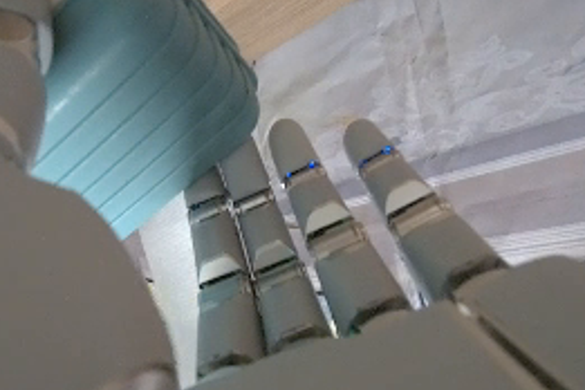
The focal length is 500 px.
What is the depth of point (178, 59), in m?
0.119
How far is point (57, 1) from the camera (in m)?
0.111
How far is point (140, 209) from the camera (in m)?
0.157
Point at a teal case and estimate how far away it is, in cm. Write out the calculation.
Pixel: (149, 81)
Endpoints: (54, 9), (191, 178)
Size in pixels = √((191 − 54)² + (178 − 9)²) = 218 px
Actual size ≈ 5.7 cm
Depth = focal length × actual size ÷ size in pixels = 500 × 5.7 ÷ 218 = 13.1 cm
